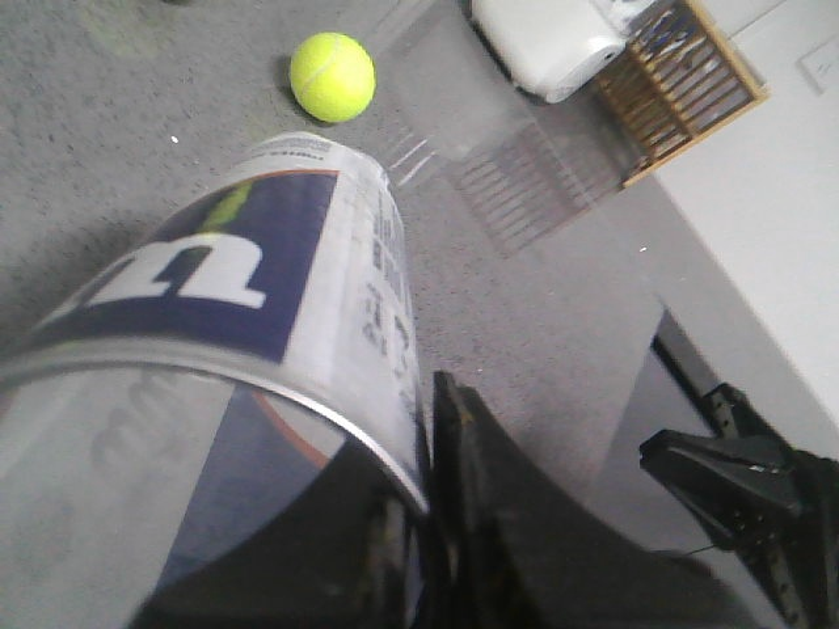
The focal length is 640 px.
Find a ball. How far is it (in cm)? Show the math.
Position in the image: (331, 72)
Opposite edges: (302, 107), (361, 47)
Span in the image = sqrt((361 - 302)^2 + (107 - 47)^2) = 84 px
Actual span ≈ 6.5 cm
Depth = focal length * actual span / span in the image = 640 * 6.5 / 84 = 49.5 cm
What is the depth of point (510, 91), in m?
0.93
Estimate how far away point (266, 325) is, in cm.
9.3
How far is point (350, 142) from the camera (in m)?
0.54
